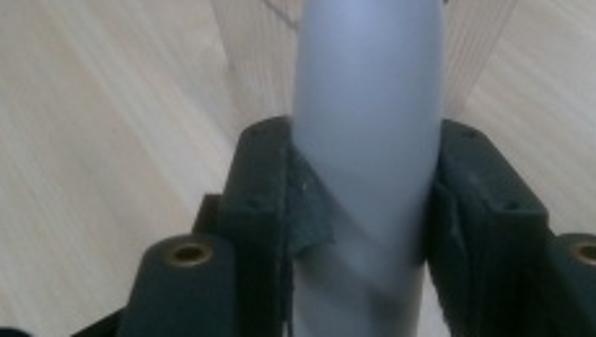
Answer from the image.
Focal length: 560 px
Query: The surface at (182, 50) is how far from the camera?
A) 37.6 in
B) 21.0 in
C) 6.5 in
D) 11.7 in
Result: D
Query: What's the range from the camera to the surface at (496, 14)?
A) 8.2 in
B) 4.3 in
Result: A
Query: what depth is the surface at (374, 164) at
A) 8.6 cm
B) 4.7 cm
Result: A
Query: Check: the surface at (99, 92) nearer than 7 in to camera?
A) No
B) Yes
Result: A
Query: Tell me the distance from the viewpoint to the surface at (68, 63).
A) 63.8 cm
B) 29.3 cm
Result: B
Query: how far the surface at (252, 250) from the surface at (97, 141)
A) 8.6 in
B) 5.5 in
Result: A
